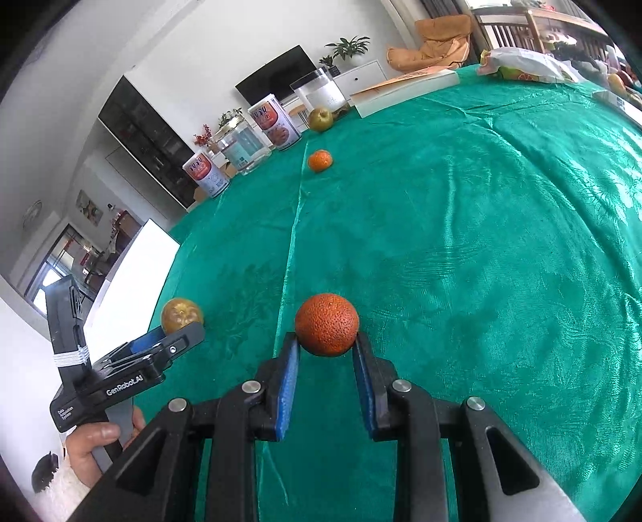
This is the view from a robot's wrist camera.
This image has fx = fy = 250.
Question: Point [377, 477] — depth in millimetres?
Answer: 87 millimeters

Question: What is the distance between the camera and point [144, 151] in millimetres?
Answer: 2401 millimeters

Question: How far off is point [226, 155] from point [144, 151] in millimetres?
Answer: 3304 millimeters

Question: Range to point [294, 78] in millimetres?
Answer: 2073 millimeters

